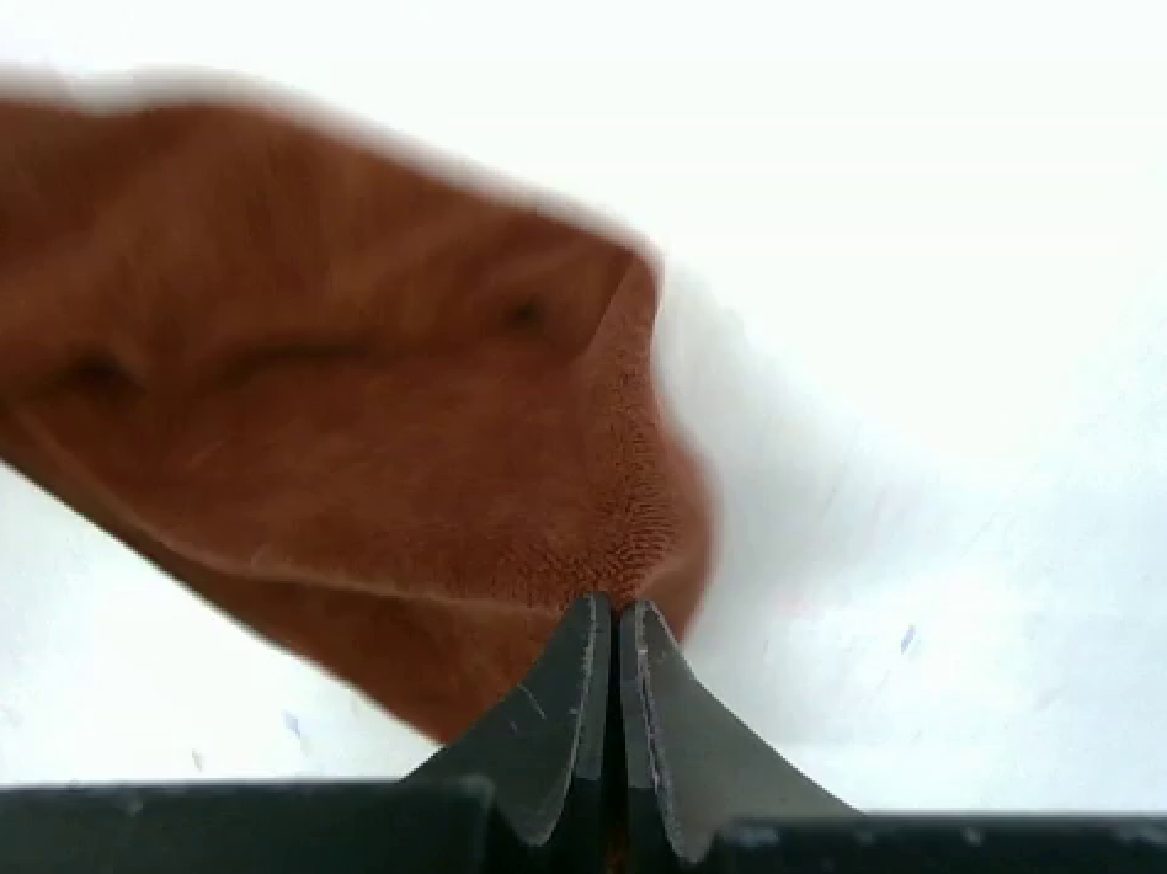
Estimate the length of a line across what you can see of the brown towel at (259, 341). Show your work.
Actual size ~ 12.5 cm
Edge pixels: (165, 566), (346, 135)
Size in pixels = sqrt((346 - 165)**2 + (566 - 135)**2) = 467 px
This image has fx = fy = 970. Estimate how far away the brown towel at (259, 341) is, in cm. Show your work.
Distance = focal length * actual size / size in pixels = 970 * 12.5 / 467 = 26.0 cm
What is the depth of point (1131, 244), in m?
0.251
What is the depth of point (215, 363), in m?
0.252
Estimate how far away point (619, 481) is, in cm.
23.9
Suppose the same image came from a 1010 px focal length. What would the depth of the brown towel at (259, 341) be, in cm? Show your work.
Distance = focal length * actual size / size in pixels = 1010 * 12.5 / 467 = 27.0 cm
